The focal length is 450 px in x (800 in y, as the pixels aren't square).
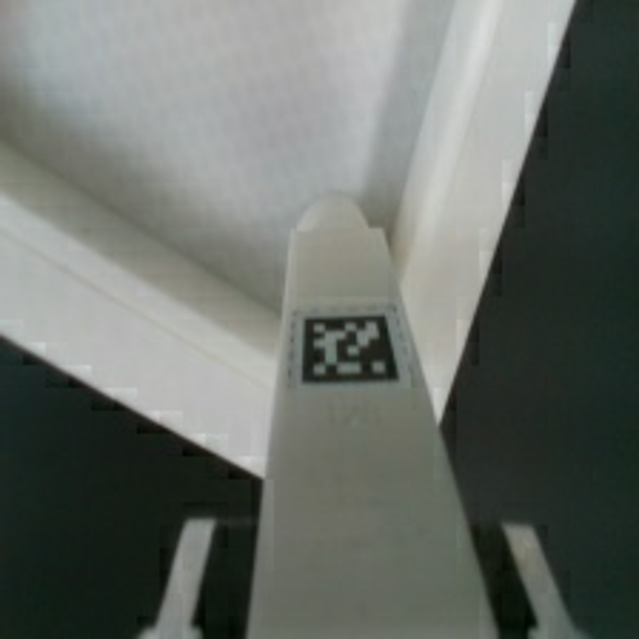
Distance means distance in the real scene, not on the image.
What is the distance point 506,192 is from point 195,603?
12.5 centimetres

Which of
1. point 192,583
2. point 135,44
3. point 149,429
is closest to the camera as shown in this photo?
point 192,583

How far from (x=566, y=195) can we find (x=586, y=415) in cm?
6.1

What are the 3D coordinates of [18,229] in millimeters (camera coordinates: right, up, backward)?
(-101, 16, -149)

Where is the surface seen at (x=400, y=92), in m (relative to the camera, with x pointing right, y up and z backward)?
(0.029, 0.047, -0.171)

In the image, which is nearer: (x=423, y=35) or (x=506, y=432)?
(x=423, y=35)

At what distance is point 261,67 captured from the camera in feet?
0.55

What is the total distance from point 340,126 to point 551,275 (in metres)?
0.10

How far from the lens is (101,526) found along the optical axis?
0.673ft

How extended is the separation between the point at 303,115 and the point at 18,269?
0.10m

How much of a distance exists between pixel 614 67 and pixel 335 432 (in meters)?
0.16

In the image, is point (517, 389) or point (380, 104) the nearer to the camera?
point (380, 104)

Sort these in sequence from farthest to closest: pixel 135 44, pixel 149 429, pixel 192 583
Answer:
pixel 149 429 > pixel 135 44 > pixel 192 583

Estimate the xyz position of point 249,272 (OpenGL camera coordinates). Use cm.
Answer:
(-3.0, 1.0, -18.3)

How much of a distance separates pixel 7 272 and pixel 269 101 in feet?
0.31

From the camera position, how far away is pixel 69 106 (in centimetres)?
16.6

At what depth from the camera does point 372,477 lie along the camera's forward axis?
2.83 inches

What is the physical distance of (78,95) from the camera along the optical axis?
166 millimetres

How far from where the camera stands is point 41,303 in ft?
0.51

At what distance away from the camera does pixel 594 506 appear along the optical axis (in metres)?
0.22

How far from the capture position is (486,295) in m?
0.19

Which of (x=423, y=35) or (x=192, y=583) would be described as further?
(x=423, y=35)

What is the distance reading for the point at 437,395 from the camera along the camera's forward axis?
0.17 m
